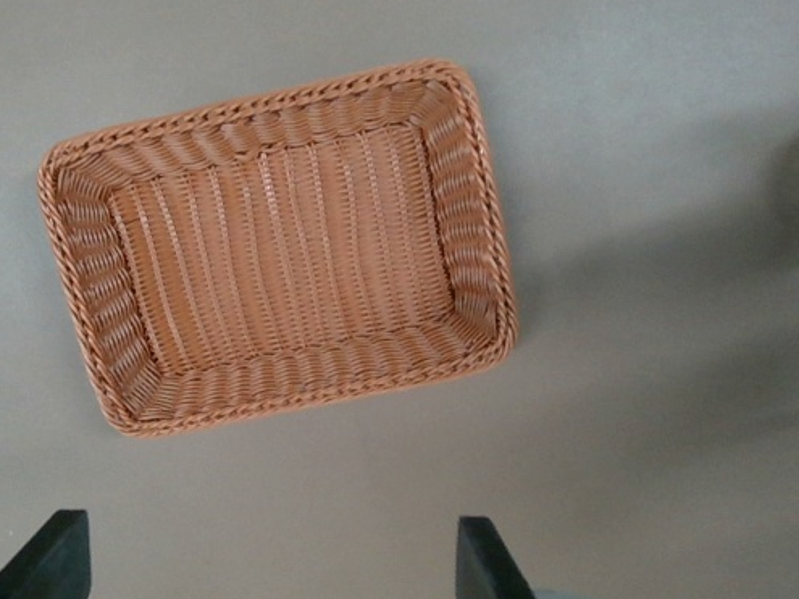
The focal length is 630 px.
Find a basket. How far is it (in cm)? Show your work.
Pixel: (288, 249)
Endpoints: (68, 299), (497, 205)
Size in the image = sqrt((497 - 68)^2 + (299 - 205)^2) = 439 px
True size ≈ 34.5 cm
Distance from the camera = focal length * true size / size in the image = 630 * 34.5 / 439 = 49.5 cm
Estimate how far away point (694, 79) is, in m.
0.53
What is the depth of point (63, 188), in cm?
49.3
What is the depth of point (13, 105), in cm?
53.2
